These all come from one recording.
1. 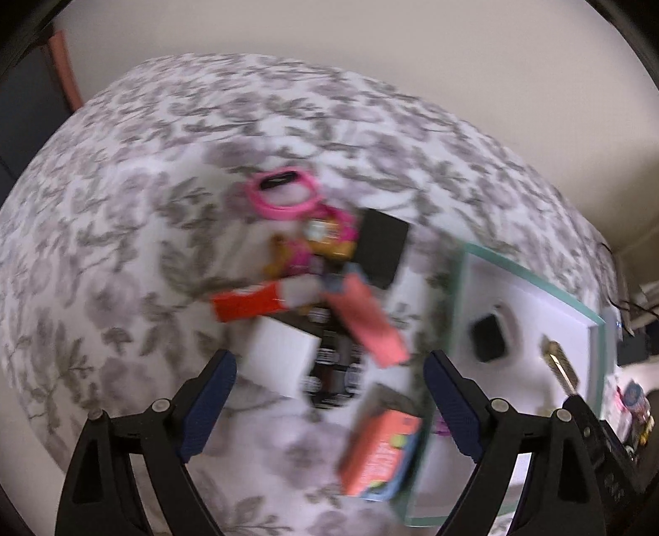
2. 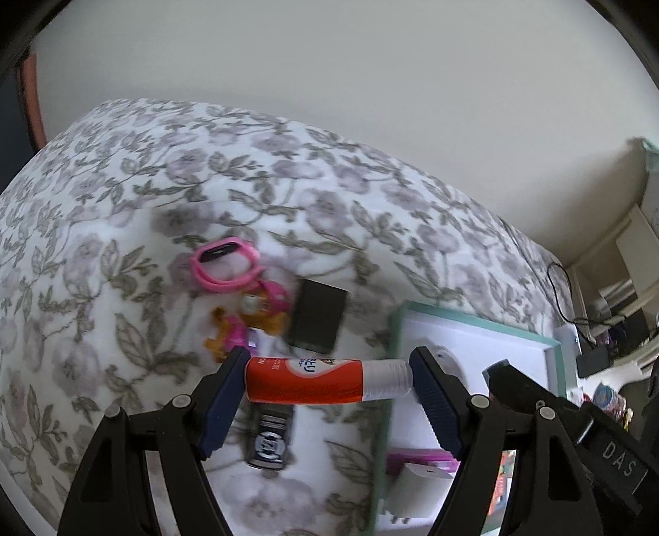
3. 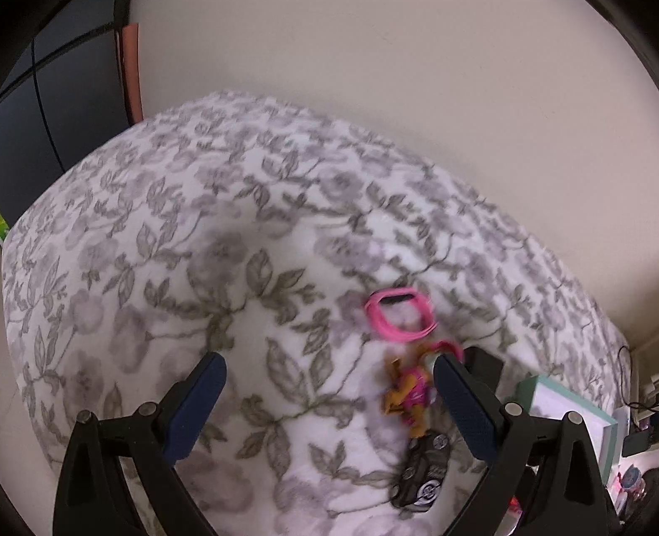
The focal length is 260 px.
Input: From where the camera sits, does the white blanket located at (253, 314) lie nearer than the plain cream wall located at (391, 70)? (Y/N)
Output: Y
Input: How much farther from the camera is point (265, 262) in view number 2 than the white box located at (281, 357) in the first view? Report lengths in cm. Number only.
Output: 9.0
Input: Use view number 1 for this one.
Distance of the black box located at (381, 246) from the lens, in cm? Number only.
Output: 18.6
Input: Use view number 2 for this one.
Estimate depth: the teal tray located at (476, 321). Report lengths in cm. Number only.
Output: 23.4
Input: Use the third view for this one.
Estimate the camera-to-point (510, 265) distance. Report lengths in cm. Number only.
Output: 29.8
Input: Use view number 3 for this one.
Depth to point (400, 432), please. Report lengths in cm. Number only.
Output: 16.9
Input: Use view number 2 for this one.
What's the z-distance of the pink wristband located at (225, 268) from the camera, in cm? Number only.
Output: 22.6
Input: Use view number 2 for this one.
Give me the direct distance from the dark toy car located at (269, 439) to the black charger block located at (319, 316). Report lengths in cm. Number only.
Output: 10.0
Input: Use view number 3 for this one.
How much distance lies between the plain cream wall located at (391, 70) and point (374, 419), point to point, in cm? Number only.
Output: 51.4
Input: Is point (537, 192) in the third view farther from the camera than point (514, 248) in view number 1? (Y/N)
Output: Y
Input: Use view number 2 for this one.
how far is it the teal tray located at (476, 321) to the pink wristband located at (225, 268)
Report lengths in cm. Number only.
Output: 25.8
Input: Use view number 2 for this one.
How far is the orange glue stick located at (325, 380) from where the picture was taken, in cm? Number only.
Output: 10.1
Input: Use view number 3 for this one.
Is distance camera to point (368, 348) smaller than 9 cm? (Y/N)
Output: N
